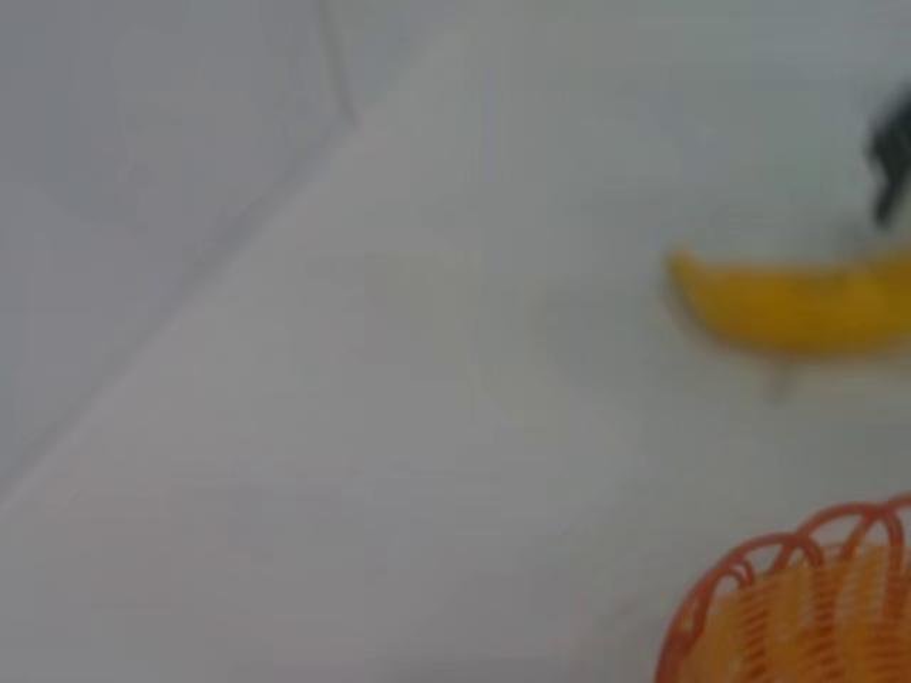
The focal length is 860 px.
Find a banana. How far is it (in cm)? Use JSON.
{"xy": [797, 305], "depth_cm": 40.1}
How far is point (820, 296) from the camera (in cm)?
39.9
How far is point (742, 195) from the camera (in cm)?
49.8
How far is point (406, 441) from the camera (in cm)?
40.3
